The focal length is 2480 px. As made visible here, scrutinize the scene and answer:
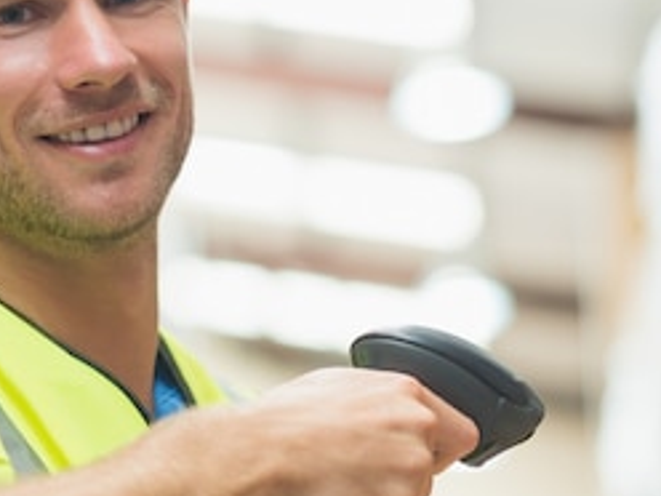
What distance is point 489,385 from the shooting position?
1.51 meters

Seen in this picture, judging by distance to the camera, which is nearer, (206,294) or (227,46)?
(227,46)

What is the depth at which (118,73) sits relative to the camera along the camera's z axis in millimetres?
1640

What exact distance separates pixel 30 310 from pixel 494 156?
15.0 m

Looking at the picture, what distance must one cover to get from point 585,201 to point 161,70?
51.4 ft

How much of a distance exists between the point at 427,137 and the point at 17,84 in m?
14.4

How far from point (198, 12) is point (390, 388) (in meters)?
14.0

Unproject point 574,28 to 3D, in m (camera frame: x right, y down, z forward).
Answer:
(1.43, -1.29, 14.63)

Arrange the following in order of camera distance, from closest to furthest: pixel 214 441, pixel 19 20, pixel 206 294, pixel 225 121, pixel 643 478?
1. pixel 214 441
2. pixel 19 20
3. pixel 643 478
4. pixel 225 121
5. pixel 206 294

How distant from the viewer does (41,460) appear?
1.53m

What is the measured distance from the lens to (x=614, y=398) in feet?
48.4

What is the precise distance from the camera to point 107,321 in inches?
69.0

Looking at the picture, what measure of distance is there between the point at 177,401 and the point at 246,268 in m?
18.3

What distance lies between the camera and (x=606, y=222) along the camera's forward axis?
16.9 metres

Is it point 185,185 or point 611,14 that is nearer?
point 611,14

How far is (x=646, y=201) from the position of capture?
12.8m

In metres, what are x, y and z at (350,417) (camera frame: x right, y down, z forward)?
(0.01, 0.10, 1.41)

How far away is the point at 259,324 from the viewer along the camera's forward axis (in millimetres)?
21601

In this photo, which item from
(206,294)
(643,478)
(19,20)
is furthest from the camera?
(206,294)

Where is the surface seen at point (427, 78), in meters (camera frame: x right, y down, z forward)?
(0.58, -1.02, 14.91)

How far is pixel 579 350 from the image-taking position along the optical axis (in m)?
20.5

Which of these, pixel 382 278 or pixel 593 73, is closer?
pixel 593 73

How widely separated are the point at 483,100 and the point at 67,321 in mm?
13540
